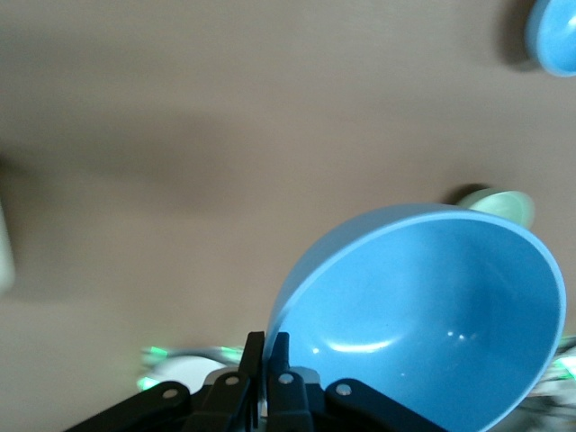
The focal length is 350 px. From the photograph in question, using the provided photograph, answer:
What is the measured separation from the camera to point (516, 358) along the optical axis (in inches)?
6.16

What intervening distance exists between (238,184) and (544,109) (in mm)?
496

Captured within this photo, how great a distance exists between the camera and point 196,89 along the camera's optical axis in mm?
444

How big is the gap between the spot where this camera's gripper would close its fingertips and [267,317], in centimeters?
53.1

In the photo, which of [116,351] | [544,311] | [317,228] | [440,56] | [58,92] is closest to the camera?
[544,311]

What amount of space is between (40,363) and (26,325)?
0.101m

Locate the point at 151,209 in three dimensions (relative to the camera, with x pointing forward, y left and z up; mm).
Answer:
(518, 207, 16)

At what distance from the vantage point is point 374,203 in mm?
584

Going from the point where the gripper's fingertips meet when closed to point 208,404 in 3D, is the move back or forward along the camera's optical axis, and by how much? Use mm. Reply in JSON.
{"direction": "back", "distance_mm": 64}

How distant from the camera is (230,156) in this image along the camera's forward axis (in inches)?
19.61

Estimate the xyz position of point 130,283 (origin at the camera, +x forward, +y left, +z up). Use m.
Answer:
(0.581, 0.269, -0.106)

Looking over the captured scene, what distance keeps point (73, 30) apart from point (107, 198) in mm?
214

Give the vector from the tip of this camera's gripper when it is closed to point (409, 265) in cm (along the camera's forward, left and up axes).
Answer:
(0.8, -6.9, 4.0)

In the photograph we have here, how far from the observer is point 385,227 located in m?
0.119

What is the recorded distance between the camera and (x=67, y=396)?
0.700 meters

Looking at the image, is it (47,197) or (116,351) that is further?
(116,351)

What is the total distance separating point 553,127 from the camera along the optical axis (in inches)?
22.32

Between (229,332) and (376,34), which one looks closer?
(376,34)

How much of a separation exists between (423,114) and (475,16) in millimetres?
136

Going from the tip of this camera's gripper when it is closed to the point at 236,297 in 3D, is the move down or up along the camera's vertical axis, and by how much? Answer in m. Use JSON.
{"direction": "down", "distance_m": 0.080}

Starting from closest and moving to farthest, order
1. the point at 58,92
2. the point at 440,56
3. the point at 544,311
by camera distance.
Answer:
the point at 544,311, the point at 58,92, the point at 440,56

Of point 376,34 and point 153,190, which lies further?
point 153,190

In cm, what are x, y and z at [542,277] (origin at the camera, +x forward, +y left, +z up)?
(13.8, -10.1, -2.3)

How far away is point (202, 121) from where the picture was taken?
1.530 ft

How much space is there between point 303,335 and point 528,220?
67.2cm

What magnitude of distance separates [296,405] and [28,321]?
672 mm

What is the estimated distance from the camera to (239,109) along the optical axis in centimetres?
46.7
